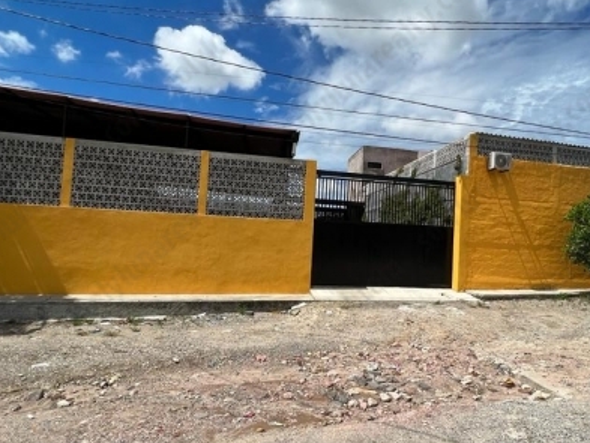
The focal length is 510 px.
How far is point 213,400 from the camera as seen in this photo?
418 cm

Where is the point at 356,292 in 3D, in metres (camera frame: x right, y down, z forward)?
(1.10, 1.25, 8.86)

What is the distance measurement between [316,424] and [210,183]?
5.29 meters

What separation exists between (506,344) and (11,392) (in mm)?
5211

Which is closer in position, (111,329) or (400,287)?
(111,329)

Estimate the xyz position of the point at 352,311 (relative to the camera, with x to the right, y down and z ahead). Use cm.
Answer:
(89, 138, 767)

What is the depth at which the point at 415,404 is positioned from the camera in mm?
4025

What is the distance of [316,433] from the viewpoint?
3512 mm

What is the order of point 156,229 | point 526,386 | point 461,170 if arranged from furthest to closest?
point 461,170 → point 156,229 → point 526,386

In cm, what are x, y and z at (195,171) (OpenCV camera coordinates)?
(-154, -78, 828)

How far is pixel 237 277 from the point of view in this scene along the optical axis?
27.3ft

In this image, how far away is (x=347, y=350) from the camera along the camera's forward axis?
223 inches

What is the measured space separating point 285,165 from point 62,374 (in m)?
4.78

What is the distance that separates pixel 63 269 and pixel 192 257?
71.6 inches

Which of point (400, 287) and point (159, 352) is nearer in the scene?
point (159, 352)

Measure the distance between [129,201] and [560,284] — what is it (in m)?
8.26

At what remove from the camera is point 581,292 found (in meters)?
9.59

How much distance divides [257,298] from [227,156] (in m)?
2.32

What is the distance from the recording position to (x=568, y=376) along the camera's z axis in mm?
4736

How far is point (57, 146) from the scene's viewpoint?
26.0ft

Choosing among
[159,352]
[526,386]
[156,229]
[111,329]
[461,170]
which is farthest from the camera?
[461,170]

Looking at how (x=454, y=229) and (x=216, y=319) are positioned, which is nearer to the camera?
(x=216, y=319)

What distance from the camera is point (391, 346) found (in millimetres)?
5889
